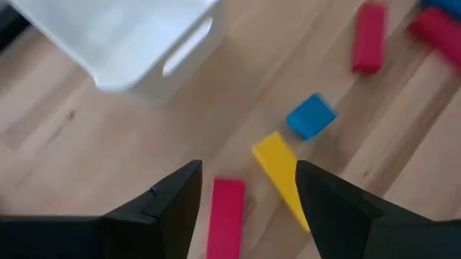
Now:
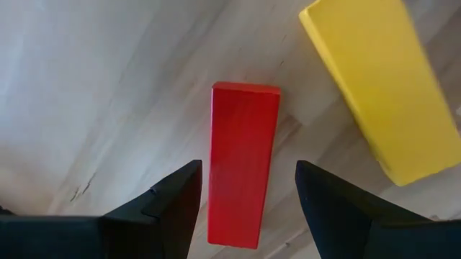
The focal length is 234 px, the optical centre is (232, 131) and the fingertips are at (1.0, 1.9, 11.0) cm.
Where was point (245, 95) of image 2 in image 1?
[228, 183]
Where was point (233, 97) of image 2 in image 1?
[223, 184]
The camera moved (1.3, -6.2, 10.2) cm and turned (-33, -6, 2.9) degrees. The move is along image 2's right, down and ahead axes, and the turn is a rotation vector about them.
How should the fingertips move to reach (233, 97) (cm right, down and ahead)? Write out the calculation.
In image 1: (223, 184)
Lens distortion: small
Without the rotation = (223, 184) rotated by (33, 6, -2.9) degrees = (248, 44)
Parallax in y = 44 - 97 = -53 px
Pixels from centre = 44 - 131 = -87 px
Depth = (focal length * move down - pixels from centre * move ahead) / parallax = (234 * (-6.2) - (-87) * 10.2) / (-53) = (-1450.8 - (-887.4)) / (-53) = -563.4 / (-53) = 10.6 cm
Right of the camera = (x - centre x) * depth / focal length = (233 - 232) * 10.6 / 234 = 0.0 cm
Down from the camera = (y - centre y) * depth / focal length = (97 - 131) * 10.6 / 234 = -1.5 cm
From the fingertips = (right, down, depth) - fingertips = (0.0, -1.5, 10.6) - (1.0, 1.9, 11.0) = (-1.0, -3.4, -0.4) cm
Would closing now pinch that exact spot? no
